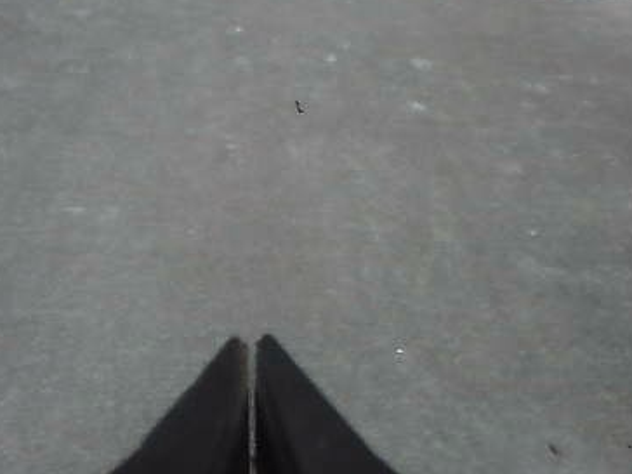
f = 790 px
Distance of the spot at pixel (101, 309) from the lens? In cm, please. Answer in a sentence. From the lens, the spot at pixel (101, 309) is about 31.2 centimetres away.
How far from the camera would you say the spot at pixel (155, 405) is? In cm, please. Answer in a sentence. From the lens, the spot at pixel (155, 405) is about 27.6 centimetres away.
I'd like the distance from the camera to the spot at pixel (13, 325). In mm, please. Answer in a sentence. The estimated depth of the spot at pixel (13, 325) from the camera is 298 millimetres.
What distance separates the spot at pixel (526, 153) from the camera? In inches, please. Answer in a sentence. The distance between the lens and the spot at pixel (526, 153) is 18.3 inches.
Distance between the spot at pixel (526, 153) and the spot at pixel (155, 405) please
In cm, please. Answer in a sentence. The actual distance between the spot at pixel (526, 153) and the spot at pixel (155, 405) is close to 28.0 centimetres.
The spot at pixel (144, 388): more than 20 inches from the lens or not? no
